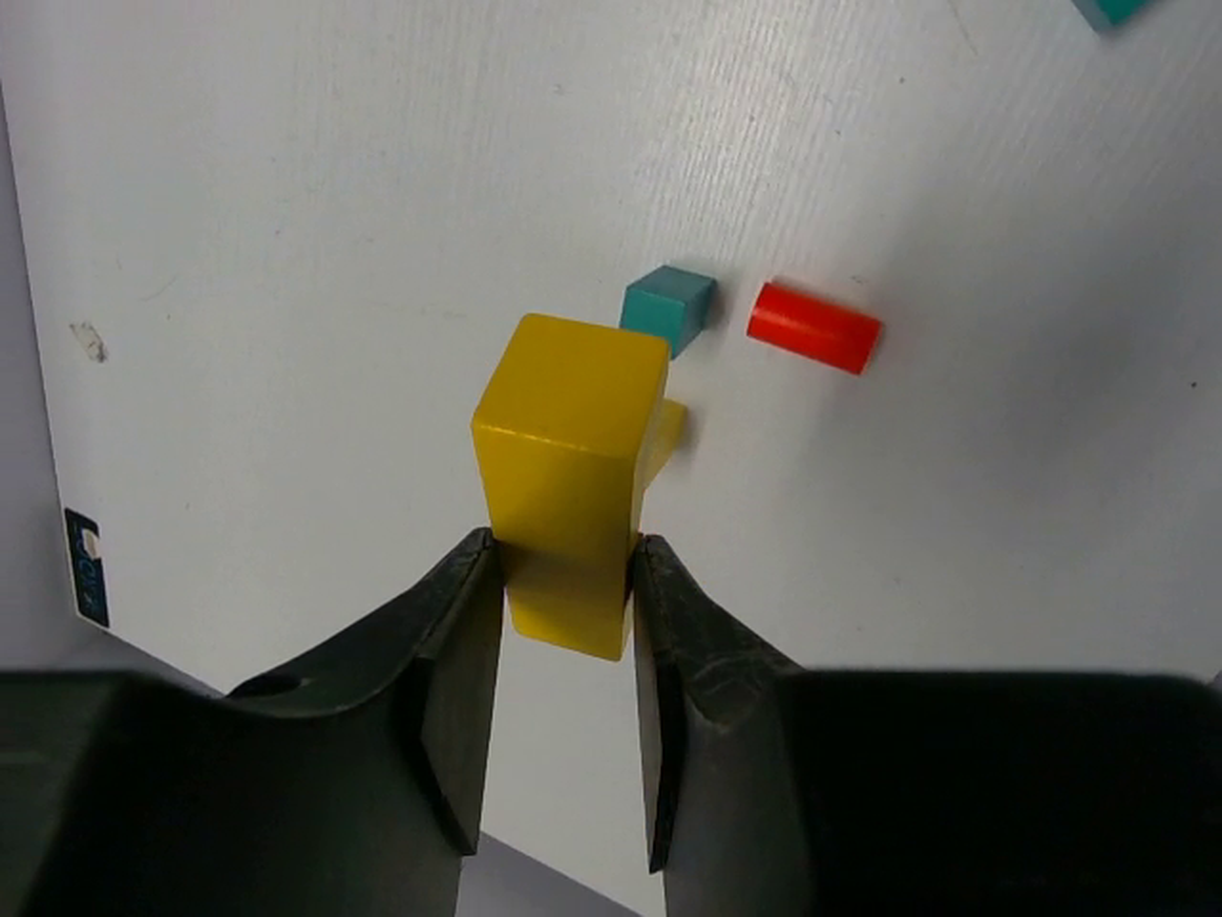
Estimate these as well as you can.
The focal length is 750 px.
(1) What is the longest dimension of the red block at (x=812, y=327), in mm?
Solution: The true length of the red block at (x=812, y=327), not its pixel size, is 51mm.
(2) What does the red block at (x=812, y=327) measure across, in mm?
Solution: The true width of the red block at (x=812, y=327) is 25mm.
(3) So how far away from us is the red block at (x=812, y=327) in this picture, in mm?
Solution: The depth of the red block at (x=812, y=327) is 304mm.
(4) Hey, how wide's the yellow block at (x=568, y=449), in mm?
Solution: For the yellow block at (x=568, y=449), the width is 26mm.
(5) How far away from the viewer does the teal cube at (x=667, y=306) sit, in mm?
Solution: In this image, the depth of the teal cube at (x=667, y=306) is roughly 293mm.
(6) At what distance from the camera does the yellow block at (x=568, y=449) appear, in mm?
Solution: Measured from the camera, the yellow block at (x=568, y=449) is 108mm away.
